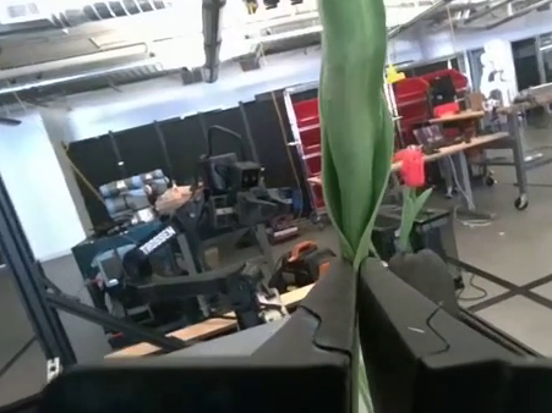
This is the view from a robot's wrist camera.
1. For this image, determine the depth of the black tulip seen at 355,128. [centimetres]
10 centimeters.
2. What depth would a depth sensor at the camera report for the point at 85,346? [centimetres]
303 centimeters.
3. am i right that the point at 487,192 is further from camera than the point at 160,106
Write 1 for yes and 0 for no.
0
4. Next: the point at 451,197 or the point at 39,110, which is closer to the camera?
The point at 451,197.
